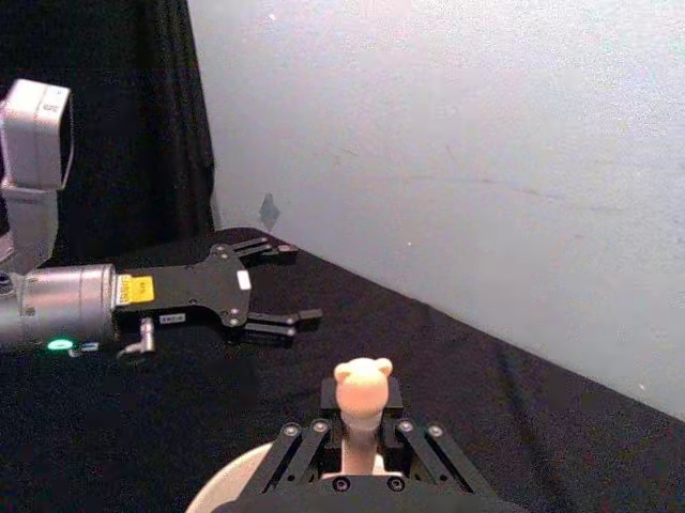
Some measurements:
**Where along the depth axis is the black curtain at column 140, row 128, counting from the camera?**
0.844 metres

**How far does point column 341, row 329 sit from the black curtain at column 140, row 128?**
0.627 metres

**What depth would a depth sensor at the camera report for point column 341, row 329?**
0.513 metres

